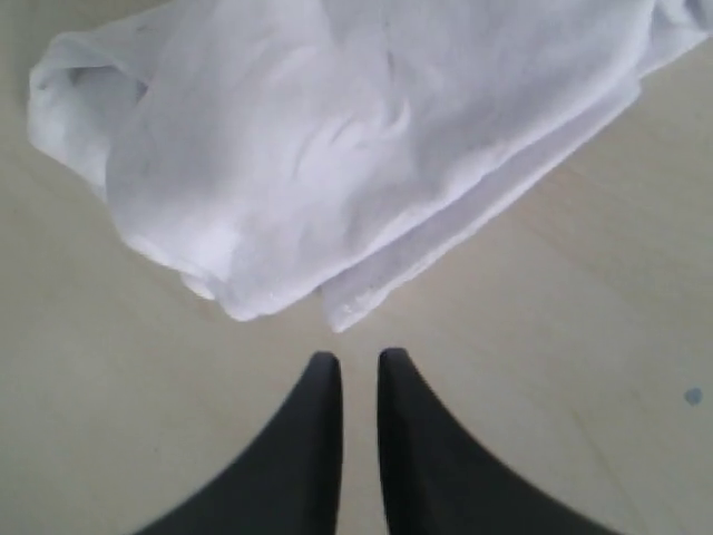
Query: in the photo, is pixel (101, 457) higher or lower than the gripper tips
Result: lower
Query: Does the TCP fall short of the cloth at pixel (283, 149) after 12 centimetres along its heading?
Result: nope
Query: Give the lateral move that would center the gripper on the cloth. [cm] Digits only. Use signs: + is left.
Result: 2.6
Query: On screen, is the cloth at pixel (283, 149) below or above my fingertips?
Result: above
